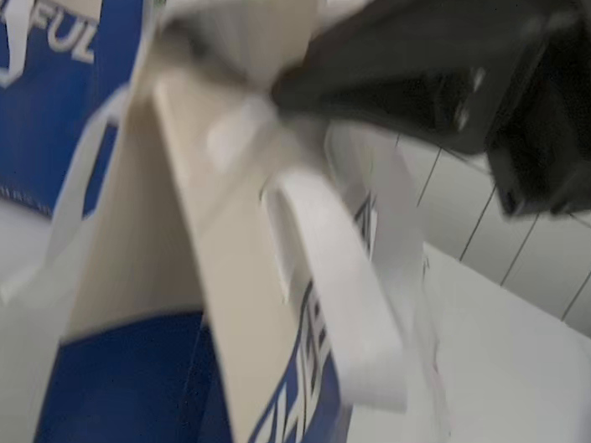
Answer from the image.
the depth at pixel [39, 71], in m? It's about 0.448 m away.
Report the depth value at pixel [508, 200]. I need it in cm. Depth: 19.9 cm.
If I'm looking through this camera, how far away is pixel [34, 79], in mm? Roughly 450 mm.
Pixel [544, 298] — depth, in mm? It's about 712 mm away.
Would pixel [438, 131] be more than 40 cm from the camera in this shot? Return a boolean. false
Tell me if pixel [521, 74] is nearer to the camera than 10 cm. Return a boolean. false
